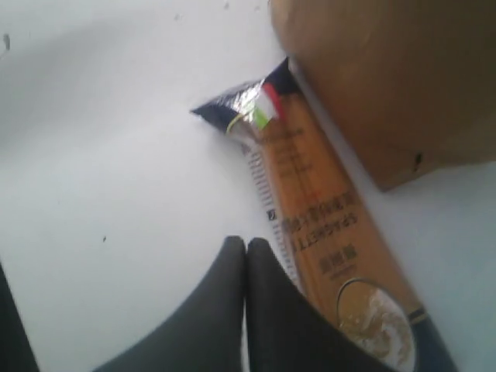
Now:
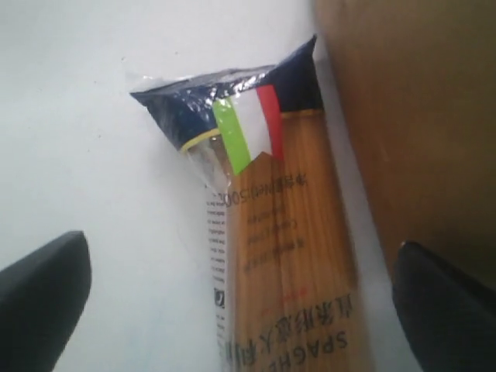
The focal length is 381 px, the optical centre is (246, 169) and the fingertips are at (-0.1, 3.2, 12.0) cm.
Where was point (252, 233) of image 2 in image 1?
[278, 159]
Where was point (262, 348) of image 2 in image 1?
[303, 221]
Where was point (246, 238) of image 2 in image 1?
[275, 162]
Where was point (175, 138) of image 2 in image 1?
[222, 126]
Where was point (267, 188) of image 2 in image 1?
[281, 136]
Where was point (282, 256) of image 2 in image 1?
[300, 173]
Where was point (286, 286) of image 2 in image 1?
[308, 190]
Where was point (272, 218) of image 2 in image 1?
[288, 152]
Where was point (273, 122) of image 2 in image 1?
[275, 101]
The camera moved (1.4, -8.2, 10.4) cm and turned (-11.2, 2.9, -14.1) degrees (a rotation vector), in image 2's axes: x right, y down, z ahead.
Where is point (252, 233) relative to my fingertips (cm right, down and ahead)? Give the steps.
Same point in image 1: (278, 159)
Lens distortion: small
With the camera's turn undone = (278, 159) rotated by (11.2, -2.9, 14.1) degrees = (270, 90)
Disparity in y = 90 − 233 = -143 px
Pixels from centre = 90 − 169 = -79 px
Depth = (focal length × move down − pixels from centre × move ahead) / disparity = (381 × (-8.2) − (-79) × 10.4) / (-143) = (-3124.2 − (-821.6)) / (-143) = -2302.6 / (-143) = 16.1 cm
Right of the camera = (x − centre x) × depth / focal length = (252 − 246) × 16.1 / 381 = 0.3 cm
Down from the camera = (y − centre y) × depth / focal length = (233 − 169) × 16.1 / 381 = 2.7 cm
From the fingertips = (right, down, depth) − fingertips = (0.3, 2.7, 16.1) − (-0.1, 3.2, 12.0) = (0.4, -0.5, 4.1) cm
Between the fingers? no
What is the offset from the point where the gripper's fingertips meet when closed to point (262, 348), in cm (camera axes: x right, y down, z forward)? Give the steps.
Same point in image 1: (303, 221)
Lens distortion: small
With the camera's turn undone = (303, 221) rotated by (11.2, -2.9, 14.1) degrees = (278, 157)
Disparity in y = 157 − 348 = -191 px
Pixels from centre = 157 − 169 = -12 px
Depth = (focal length × move down − pixels from centre × move ahead) / disparity = (381 × (-8.2) − (-12) × 10.4) / (-191) = (-3124.2 − (-124.8)) / (-191) = -2999.4 / (-191) = 15.7 cm
Right of the camera = (x − centre x) × depth / focal length = (262 − 246) × 15.7 / 381 = 0.7 cm
Down from the camera = (y − centre y) × depth / focal length = (348 − 169) × 15.7 / 381 = 7.4 cm
From the fingertips = (right, down, depth) − fingertips = (0.7, 7.4, 15.7) − (-0.1, 3.2, 12.0) = (0.8, 4.2, 3.7) cm
Between the fingers? no
